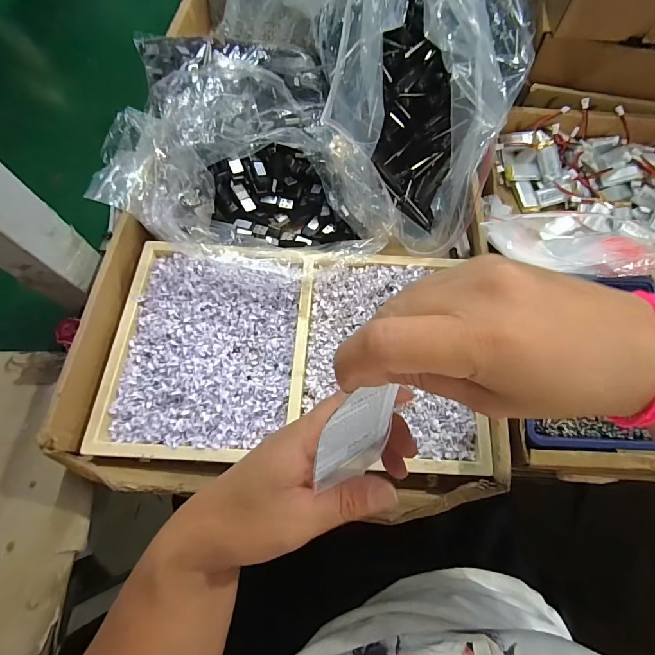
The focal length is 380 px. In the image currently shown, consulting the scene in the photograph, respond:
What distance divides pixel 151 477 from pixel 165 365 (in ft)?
0.283

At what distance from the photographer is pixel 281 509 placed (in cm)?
19.7

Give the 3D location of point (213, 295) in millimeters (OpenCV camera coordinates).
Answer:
(-105, -31, 356)

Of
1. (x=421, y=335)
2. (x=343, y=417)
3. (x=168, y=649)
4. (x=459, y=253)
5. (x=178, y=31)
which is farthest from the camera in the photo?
(x=178, y=31)

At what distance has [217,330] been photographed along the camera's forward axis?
352 mm

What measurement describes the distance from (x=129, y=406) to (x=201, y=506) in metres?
0.157

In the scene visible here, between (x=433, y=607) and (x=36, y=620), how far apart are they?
30.2cm

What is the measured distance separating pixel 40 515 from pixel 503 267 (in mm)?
394

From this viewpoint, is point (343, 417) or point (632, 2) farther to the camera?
point (632, 2)

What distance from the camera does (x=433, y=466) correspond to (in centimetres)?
30.8

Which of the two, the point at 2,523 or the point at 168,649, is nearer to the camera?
the point at 168,649

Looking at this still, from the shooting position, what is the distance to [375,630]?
1.027 feet

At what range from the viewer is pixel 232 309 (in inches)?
14.12

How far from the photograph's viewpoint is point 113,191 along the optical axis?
0.349m

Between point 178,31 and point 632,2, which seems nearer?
point 632,2

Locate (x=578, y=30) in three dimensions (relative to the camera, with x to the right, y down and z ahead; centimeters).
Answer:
(26.1, -31.0, 36.2)

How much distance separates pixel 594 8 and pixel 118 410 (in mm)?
577

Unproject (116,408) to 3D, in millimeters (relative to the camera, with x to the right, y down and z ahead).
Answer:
(-174, 65, 331)

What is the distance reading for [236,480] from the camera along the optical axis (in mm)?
211

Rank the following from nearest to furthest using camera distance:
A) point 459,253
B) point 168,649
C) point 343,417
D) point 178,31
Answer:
point 343,417, point 168,649, point 459,253, point 178,31

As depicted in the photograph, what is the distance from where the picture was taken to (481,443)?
0.311m

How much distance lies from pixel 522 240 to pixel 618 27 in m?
0.238

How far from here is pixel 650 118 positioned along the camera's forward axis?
39.6 centimetres
